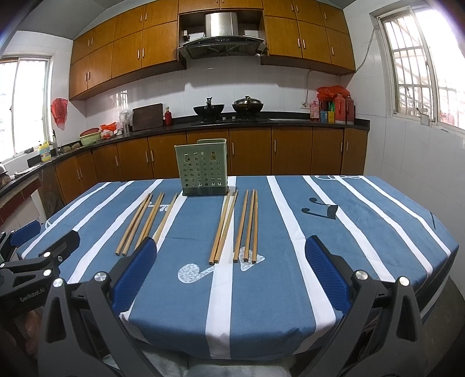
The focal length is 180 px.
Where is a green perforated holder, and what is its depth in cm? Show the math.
Location: (202, 165)
Edge pixels: (178, 168), (226, 166)
Size in pixels = √((226 − 178)² + (168 − 166)²) = 48 px
Real size ≈ 13.2 cm
Depth = focal length × real size ÷ size in pixels = 180 × 13.2 ÷ 48 = 49.5 cm
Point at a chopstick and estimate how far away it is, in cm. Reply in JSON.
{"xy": [231, 207], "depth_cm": 41.9}
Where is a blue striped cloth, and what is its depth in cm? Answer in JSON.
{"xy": [268, 309], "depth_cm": 18.3}
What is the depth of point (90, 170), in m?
1.502
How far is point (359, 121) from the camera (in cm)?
161.9
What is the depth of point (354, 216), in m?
0.349
